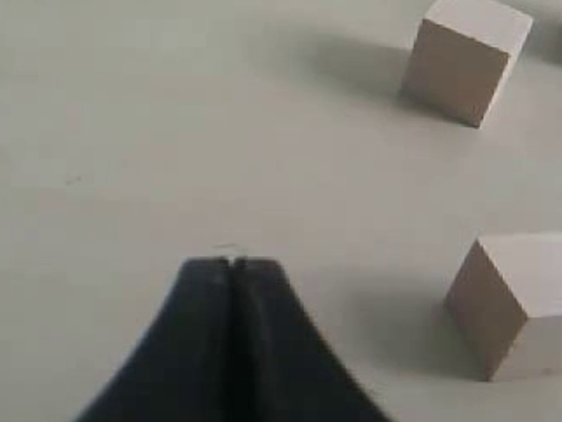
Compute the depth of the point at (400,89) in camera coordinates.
0.474 m.
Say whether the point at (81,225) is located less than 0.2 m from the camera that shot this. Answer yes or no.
No.
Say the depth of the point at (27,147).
0.381 m.
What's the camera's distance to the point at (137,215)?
0.365 m.
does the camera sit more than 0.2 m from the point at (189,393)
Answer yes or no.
No.
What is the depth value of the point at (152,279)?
0.343 m.
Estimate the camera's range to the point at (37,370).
0.305 m.
